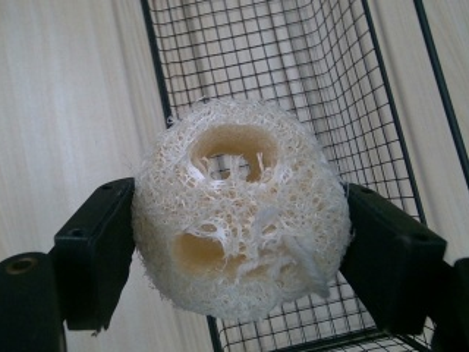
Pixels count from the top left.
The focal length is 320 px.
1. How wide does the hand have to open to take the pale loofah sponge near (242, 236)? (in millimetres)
56 mm.
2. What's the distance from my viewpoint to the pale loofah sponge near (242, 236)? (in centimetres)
7.8 cm.
